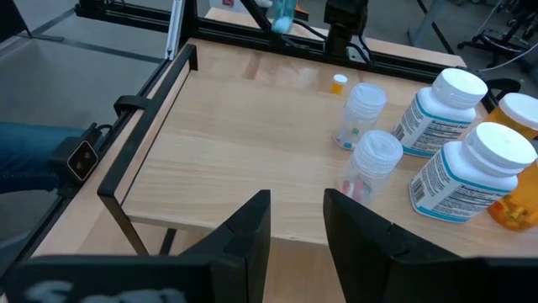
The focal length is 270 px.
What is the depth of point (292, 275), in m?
0.327
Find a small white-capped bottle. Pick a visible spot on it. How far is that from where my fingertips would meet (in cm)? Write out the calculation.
Where the fingertips would meet: pixel (297, 199), depth ≈ 10.9 cm
Small white-capped bottle: pixel (440, 114), depth ≈ 23.9 cm
Ahead = object depth - fingertip depth = 23.9 - 10.9 = 13.0 cm
Right of the fingertips ≈ 13.9 cm
Down from the fingertips ≈ -5.2 cm
Total distance = √(ahead² + right² + down²) = √(13.0² + 13.9² + (-5.2)²) = 19.7 cm
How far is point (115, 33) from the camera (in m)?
2.103
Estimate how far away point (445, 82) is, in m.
0.229
